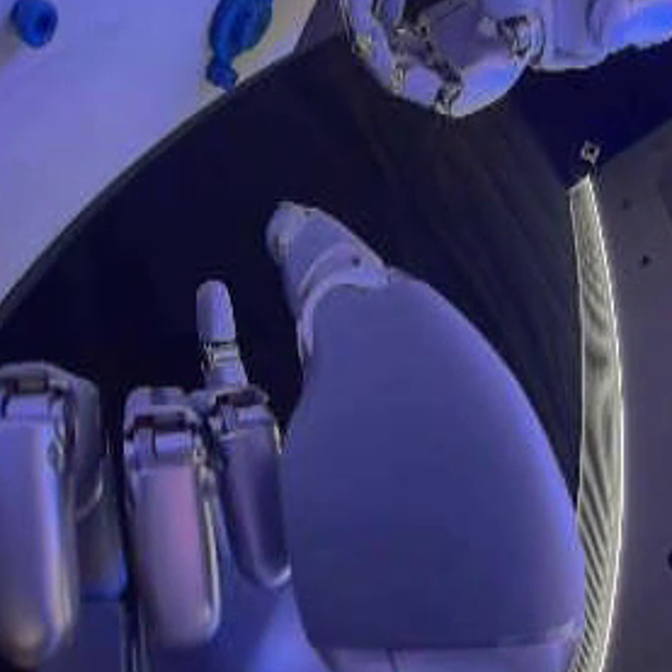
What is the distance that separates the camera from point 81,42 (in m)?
0.101

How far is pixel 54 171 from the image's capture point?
13.7 cm

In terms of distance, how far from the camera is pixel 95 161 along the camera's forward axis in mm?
170

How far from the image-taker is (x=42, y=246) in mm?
161

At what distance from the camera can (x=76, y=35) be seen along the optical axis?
9.5 cm

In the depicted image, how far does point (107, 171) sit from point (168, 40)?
3.39 inches

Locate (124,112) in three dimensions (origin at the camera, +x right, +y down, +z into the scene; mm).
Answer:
(-132, -118, 167)

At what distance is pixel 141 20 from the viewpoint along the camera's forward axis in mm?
127

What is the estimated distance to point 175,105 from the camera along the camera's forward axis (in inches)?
8.48

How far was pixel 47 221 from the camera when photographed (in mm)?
154

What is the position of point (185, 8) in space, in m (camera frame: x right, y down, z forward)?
(-0.086, -0.161, 0.149)

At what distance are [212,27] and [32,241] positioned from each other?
6.54 inches

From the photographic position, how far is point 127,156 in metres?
0.201

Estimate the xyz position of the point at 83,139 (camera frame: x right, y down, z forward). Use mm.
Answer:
(-146, -96, 146)
